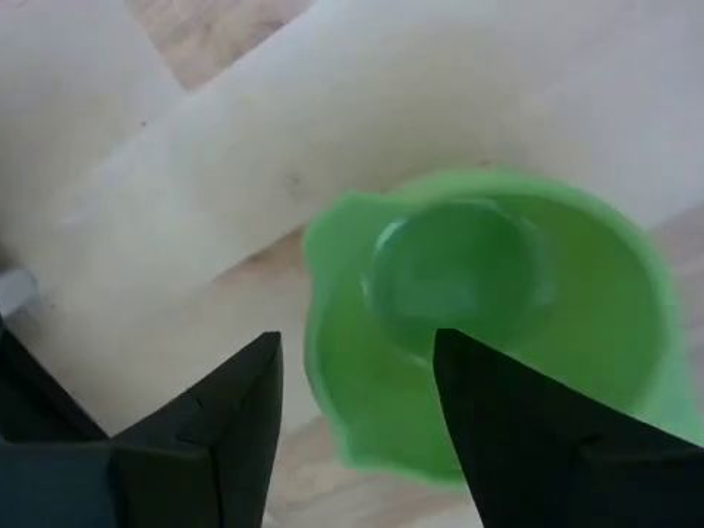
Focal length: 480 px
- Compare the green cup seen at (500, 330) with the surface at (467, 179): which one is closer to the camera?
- the surface at (467, 179)
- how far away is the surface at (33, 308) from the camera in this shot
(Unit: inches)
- 5.7 in
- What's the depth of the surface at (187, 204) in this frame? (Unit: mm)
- 131 mm
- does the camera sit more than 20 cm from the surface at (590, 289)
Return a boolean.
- false
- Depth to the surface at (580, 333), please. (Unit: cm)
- 11.2 cm
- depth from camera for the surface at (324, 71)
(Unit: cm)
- 11.8 cm
